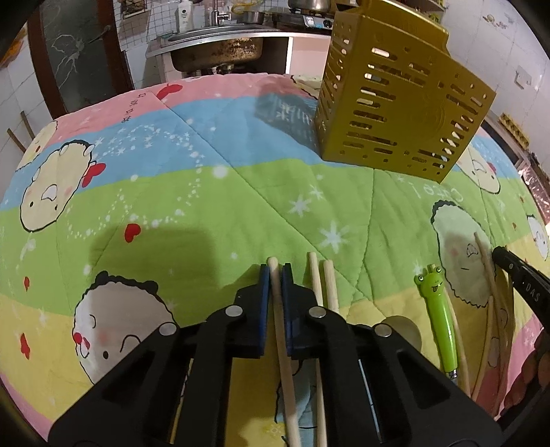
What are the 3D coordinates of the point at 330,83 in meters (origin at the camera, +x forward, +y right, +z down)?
(0.152, 0.048, -0.117)

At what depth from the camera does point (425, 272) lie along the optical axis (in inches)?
4.91

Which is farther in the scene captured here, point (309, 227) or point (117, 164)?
point (117, 164)

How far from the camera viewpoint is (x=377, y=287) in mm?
120

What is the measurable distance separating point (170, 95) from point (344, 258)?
11.23 inches

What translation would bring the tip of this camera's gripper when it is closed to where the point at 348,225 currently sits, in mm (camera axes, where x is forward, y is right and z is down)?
(13, 52, -30)

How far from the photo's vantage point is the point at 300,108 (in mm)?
219

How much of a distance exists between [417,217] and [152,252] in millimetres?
205

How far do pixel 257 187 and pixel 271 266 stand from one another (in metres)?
0.06

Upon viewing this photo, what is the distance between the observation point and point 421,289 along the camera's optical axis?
11.7 cm

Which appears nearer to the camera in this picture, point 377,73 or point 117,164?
point 377,73

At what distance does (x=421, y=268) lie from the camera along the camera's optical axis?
0.415 ft

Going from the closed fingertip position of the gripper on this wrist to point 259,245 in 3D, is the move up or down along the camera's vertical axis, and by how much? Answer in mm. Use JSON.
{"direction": "up", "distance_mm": 18}

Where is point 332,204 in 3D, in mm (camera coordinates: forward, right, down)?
(152, 43, -11)

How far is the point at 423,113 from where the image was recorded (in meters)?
0.13

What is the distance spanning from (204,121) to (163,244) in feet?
0.45

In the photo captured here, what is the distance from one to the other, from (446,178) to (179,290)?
28.8 centimetres

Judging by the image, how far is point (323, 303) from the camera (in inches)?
4.62

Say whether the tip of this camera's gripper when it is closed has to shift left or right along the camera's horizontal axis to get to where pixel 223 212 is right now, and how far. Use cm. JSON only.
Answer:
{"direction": "left", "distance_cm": 3.5}

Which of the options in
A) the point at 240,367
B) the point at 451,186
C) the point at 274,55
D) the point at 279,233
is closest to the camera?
the point at 240,367

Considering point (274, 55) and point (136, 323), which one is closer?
point (136, 323)

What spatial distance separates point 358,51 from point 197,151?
0.15m

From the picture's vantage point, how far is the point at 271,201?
0.15 m

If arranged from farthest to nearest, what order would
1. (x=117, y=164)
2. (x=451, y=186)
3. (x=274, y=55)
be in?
(x=274, y=55) > (x=451, y=186) > (x=117, y=164)

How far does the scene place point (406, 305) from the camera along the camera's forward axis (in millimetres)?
113

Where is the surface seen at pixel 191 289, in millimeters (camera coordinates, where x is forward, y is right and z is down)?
(115, -50, 42)

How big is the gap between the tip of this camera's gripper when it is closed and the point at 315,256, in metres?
0.03
